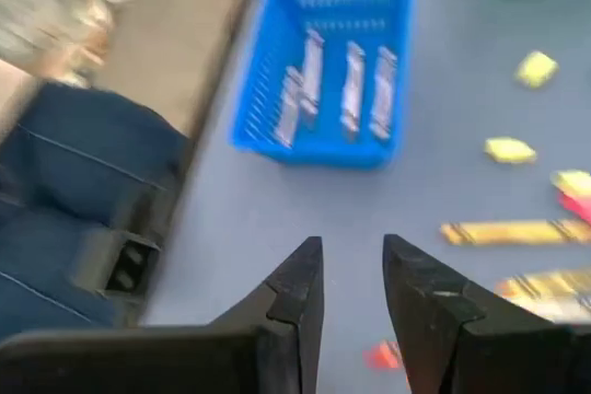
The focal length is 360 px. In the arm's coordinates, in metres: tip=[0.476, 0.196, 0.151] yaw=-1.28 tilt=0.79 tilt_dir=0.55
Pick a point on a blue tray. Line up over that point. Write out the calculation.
Blue tray: at (329, 81)
Going straight down, the gripper lands at: (387, 304)
Offset right in the image ~ -0.035 m
Offset up in the image ~ 0.183 m
Image right, in the arm's axes = (cos(yaw), sin(yaw)) = (cos(-1.28), sin(-1.28)) = (0.287, -0.958)
Image up, in the arm's axes = (-sin(yaw), cos(yaw)) = (0.958, 0.287)
Move = offset right * image right + offset up * image up = -0.035 * (0.287, -0.958) + 0.183 * (0.958, 0.287) = (0.165, 0.086) m
Goal = tip + move = (0.476, 0.196) + (0.165, 0.086) = (0.641, 0.282) m
Length of the move = sqrt(0.165**2 + 0.086**2) = 0.186 m
Lined up before moving (within 0.02 m)? 0.186 >= 0.02, so no
